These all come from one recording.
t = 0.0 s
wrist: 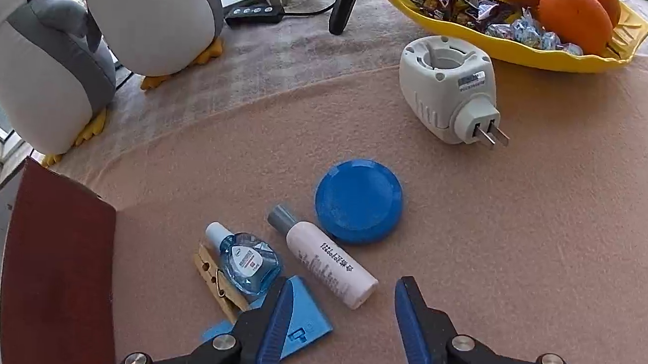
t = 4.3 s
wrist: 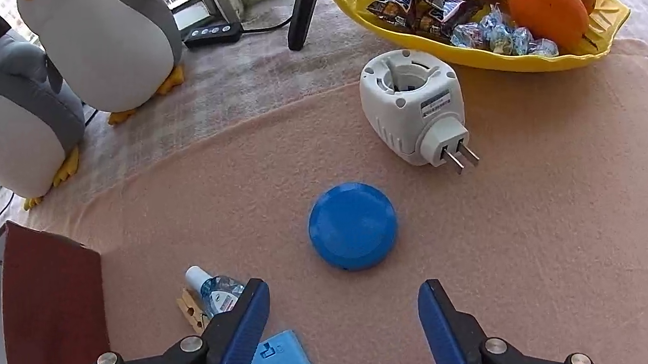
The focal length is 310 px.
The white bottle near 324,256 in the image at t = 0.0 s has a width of 2.0cm.
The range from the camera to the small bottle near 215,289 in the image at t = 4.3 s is 16.6cm.
